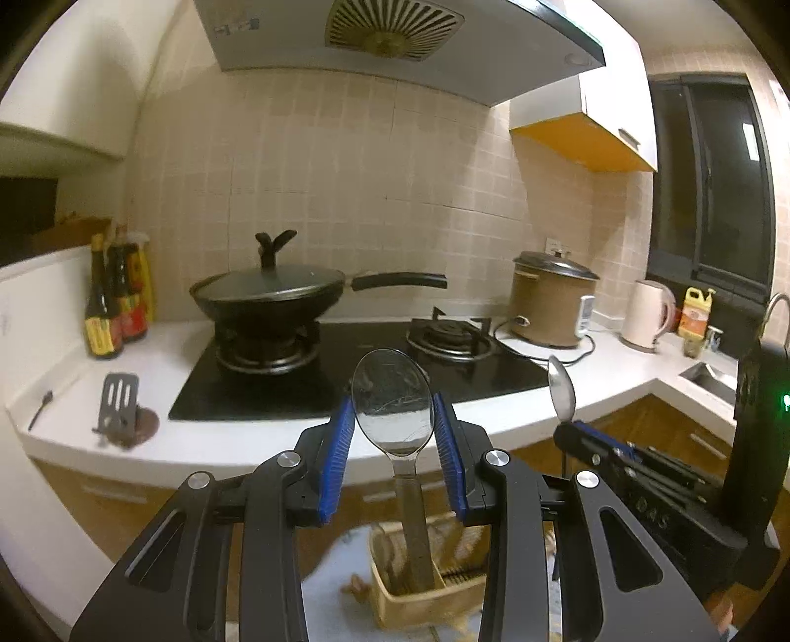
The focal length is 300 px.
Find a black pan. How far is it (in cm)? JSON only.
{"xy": [270, 301], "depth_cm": 42.8}
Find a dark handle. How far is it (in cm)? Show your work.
Pixel: (385, 279)
Endpoints: (350, 282), (446, 280)
Span in pixels = √((446 - 350)² + (282 - 280)²) = 96 px
Physical span ≈ 17.2 cm
Depth = focal length × physical span / span in pixels = 300 × 17.2 / 96 = 53.8 cm
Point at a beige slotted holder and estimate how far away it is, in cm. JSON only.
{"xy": [459, 549], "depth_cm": 24.6}
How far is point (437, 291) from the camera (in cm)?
96.6
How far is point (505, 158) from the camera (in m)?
0.886
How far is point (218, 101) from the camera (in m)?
0.566
